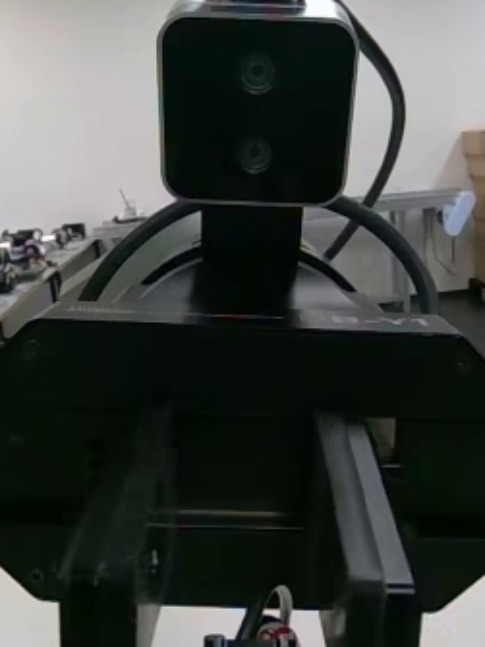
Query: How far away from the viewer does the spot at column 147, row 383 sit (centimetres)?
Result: It's 16.0 cm away.
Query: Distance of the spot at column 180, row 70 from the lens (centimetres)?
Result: Around 15.8 cm.
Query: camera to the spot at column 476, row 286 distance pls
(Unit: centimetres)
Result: Roughly 502.2 cm from the viewpoint.
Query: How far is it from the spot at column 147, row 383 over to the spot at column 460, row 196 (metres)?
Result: Straight line: 4.862 m.
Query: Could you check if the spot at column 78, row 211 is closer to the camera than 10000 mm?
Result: yes
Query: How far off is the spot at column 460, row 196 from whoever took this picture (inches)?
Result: The spot at column 460, row 196 sits about 186.8 in away.
